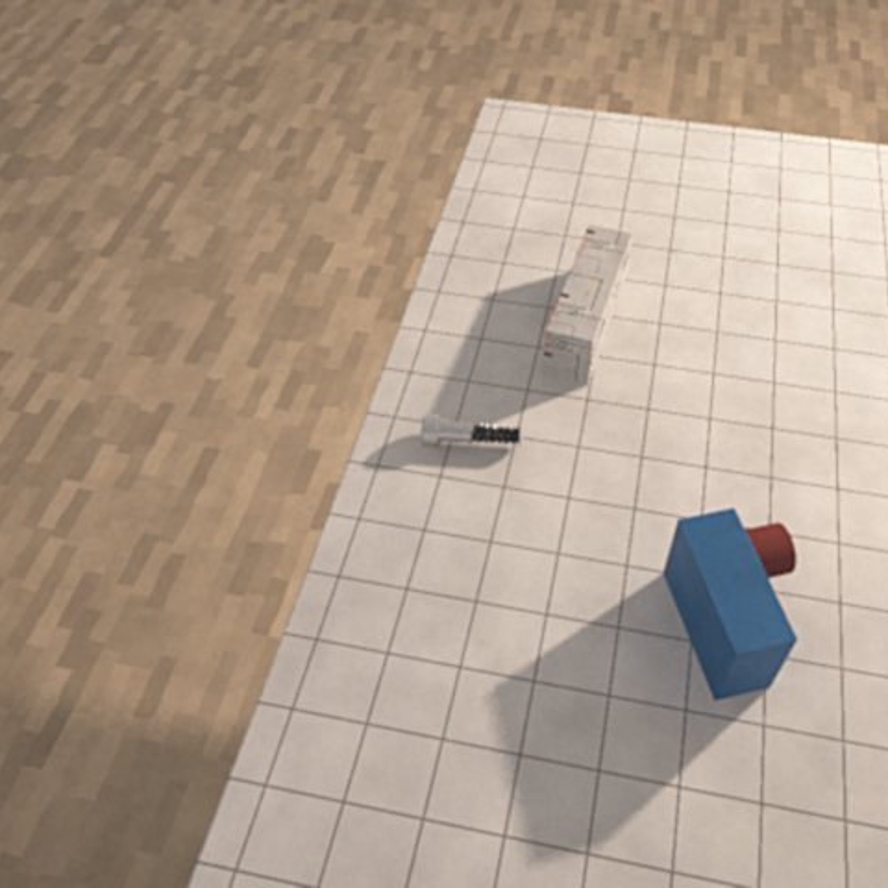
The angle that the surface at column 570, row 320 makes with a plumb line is 90°.
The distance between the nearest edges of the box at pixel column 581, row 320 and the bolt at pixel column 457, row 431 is 7 centimetres.
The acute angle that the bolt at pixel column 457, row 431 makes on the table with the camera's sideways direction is 7°.
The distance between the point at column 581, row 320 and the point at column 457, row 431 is 14 centimetres.
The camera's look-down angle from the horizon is 52°.
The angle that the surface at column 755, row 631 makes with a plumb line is 90°.
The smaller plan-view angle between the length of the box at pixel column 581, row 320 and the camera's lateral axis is 70°.
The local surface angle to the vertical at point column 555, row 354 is 0°.
